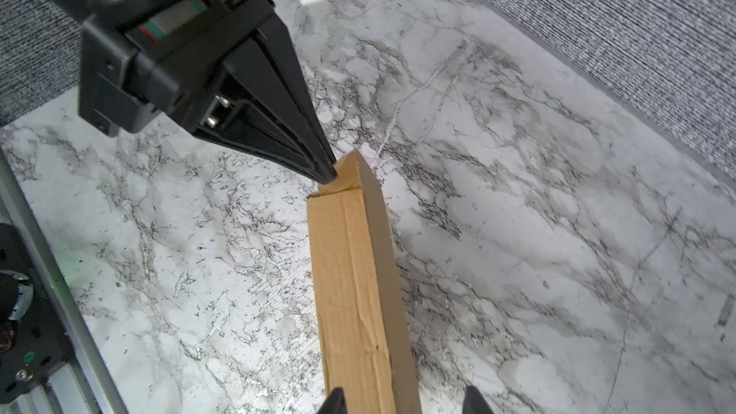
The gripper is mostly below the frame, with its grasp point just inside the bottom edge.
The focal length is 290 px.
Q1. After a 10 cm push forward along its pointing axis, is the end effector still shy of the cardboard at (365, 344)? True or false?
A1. False.

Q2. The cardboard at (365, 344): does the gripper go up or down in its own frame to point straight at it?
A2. Down.

